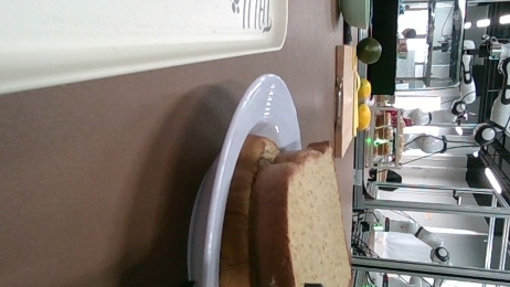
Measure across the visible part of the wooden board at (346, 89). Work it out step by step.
Physical size ≈ 24.1 cm
Endpoints: (346, 45), (346, 151)
Apparent size = 151 − 45 = 106 px
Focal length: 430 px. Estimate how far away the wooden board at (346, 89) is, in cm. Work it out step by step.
Distance from the camera = focal length × physical size / apparent size = 430 × 24.1 / 106 = 97.8 cm
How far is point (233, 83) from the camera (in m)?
0.303
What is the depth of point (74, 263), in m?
0.154
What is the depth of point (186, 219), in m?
0.239
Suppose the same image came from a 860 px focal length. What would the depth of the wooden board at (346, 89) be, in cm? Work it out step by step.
Distance from the camera = focal length × physical size / apparent size = 860 × 24.1 / 106 = 195.5 cm
